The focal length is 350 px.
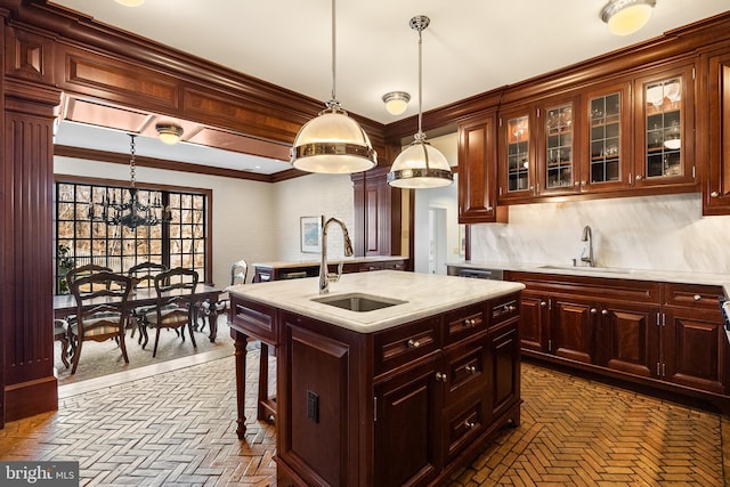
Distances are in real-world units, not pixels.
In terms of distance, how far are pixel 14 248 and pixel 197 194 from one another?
4883 mm

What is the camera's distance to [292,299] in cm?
177

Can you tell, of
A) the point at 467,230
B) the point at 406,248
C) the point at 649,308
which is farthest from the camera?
the point at 406,248

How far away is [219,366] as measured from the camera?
11.3 feet

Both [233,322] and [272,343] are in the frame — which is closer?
[272,343]

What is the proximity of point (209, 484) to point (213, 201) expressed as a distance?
623 centimetres

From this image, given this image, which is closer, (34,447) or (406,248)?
(34,447)

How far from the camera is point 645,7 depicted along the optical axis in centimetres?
217

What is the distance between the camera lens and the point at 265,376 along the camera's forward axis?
238 cm

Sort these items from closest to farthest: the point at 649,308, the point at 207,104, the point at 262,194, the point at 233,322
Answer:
the point at 233,322 < the point at 649,308 < the point at 207,104 < the point at 262,194

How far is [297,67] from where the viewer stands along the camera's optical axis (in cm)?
323

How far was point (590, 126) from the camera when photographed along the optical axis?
321cm

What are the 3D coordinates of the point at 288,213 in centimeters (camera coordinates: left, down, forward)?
(170, -66, 777)

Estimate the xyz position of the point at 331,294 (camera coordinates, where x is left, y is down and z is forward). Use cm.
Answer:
(19, 29, 196)

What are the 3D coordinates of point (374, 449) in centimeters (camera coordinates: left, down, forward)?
(-4, 80, 137)

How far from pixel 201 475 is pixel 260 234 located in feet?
21.3

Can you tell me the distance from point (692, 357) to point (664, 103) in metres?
1.99

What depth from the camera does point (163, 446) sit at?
2100mm

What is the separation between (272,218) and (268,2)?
20.0 feet

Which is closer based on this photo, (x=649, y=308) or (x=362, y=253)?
(x=649, y=308)

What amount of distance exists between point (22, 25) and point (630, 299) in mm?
4809

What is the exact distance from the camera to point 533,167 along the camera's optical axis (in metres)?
3.56

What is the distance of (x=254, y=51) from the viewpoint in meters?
2.96
